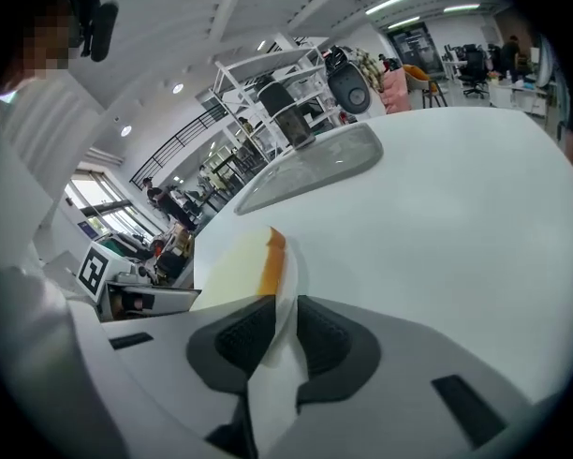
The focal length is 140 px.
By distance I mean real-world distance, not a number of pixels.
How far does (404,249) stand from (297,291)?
0.10 m

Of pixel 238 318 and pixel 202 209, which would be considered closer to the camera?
pixel 238 318

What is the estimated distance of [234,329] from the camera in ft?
0.20

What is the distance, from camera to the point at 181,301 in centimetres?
14.0

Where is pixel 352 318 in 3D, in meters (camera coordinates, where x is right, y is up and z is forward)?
(0.038, -0.051, 0.069)

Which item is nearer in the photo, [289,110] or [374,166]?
[374,166]

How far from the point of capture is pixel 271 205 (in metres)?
0.28

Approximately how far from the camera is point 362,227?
0.413 feet

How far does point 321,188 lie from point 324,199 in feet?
0.11

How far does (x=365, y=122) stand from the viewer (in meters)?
0.30

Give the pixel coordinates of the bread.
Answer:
(235, 265)

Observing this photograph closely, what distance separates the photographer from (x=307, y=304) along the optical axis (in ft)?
0.29

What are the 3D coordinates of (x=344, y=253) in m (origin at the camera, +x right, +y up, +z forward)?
(0.051, -0.021, 0.121)

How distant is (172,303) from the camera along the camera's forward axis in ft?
0.43

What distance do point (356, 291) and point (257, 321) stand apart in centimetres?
7.2

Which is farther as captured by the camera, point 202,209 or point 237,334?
point 202,209

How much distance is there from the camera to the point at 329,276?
0.11 meters

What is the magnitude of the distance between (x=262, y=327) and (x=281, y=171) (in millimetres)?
374
